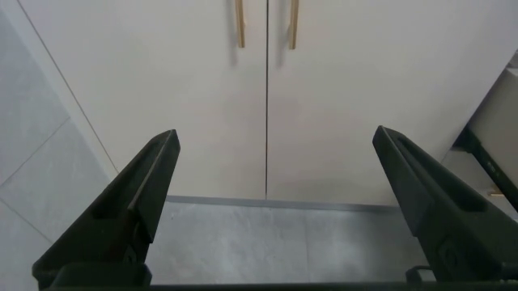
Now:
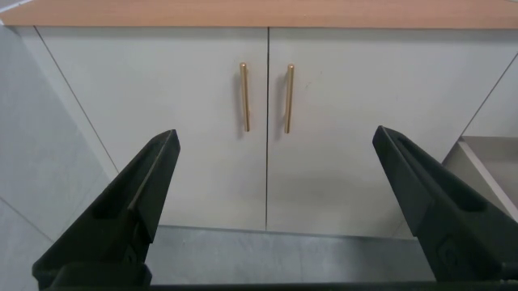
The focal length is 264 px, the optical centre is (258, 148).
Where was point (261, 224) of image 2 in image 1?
[259, 193]
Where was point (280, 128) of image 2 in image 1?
[283, 48]
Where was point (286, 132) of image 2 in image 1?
[292, 49]
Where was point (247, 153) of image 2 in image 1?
[242, 88]
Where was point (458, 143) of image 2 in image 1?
[506, 68]
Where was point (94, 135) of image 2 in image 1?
[55, 65]
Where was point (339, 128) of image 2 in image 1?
[357, 46]
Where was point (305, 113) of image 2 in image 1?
[315, 23]
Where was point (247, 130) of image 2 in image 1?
[241, 46]
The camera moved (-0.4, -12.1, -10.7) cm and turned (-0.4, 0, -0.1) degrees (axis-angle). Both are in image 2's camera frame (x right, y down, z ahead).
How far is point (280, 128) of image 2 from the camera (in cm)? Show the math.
Same point in image 1: (283, 48)
Lens distortion: small
With the camera's turn undone = (283, 48) rotated by (0.4, 0, 0.1) degrees = (283, 46)
Shift in y = 46 - 128 = -82 px
Pixels from centre = 46 - 148 = -102 px
Depth = (focal length * move down - pixels from centre * move ahead) / shift = (264 * (-12.1) - (-102) * (-10.7)) / (-82) = (-3194.4 - 1091.4) / (-82) = -4285.8 / (-82) = 52.3 cm
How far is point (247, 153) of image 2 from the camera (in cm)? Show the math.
Same point in image 1: (242, 88)
Lens distortion: small
With the camera's turn undone = (242, 88) rotated by (0.4, 0, 0.1) degrees = (242, 86)
Shift in y = 86 - 153 = -67 px
Pixels from centre = 86 - 148 = -62 px
Depth = (focal length * move down - pixels from centre * move ahead) / shift = (264 * (-12.1) - (-62) * (-10.7)) / (-67) = (-3194.4 - 663.4) / (-67) = -3857.8 / (-67) = 57.6 cm
